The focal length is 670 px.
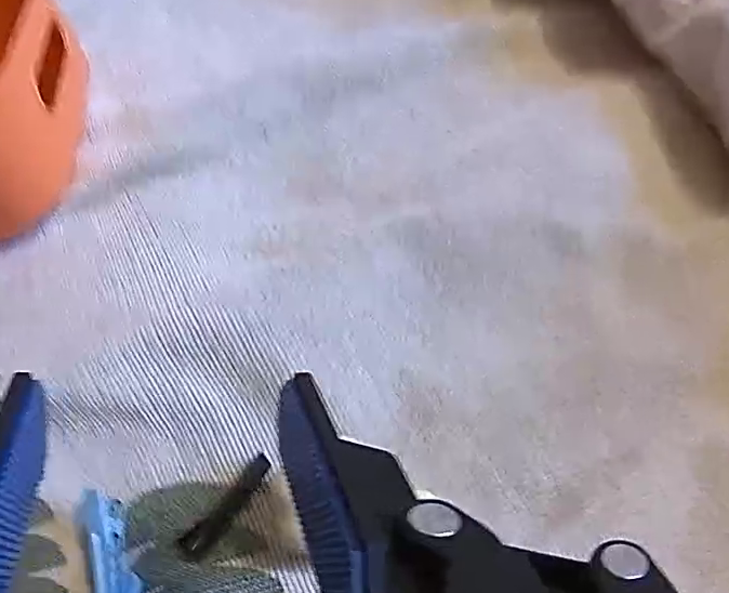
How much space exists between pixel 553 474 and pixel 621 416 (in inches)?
1.06

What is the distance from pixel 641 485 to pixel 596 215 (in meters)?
0.090

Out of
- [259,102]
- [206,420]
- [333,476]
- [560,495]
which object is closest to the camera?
[333,476]

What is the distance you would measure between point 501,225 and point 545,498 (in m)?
0.090

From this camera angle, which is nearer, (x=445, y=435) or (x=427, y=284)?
(x=445, y=435)

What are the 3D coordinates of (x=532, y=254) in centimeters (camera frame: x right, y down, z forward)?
(5.6, -1.2, 21.8)

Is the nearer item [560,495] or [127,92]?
[560,495]

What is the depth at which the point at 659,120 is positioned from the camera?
0.237m

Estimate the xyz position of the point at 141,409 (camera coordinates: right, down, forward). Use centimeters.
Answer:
(-7.0, 3.7, 20.4)

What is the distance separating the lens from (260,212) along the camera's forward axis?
245 millimetres

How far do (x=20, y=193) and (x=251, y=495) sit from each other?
0.517 feet

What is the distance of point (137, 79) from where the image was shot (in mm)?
306

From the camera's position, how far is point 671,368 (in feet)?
0.629

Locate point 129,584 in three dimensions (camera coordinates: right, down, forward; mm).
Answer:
(-62, 85, 173)

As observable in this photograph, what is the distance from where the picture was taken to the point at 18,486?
0.298 feet

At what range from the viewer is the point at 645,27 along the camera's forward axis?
0.800ft

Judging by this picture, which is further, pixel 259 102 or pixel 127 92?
pixel 127 92

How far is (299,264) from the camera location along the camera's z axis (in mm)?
228

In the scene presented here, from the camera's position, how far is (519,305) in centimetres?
21.1

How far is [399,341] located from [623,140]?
114 mm

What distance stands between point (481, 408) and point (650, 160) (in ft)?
0.366

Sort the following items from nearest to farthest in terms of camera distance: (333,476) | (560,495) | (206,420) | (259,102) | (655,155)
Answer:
(333,476), (560,495), (206,420), (655,155), (259,102)

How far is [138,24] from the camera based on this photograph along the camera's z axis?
0.340m
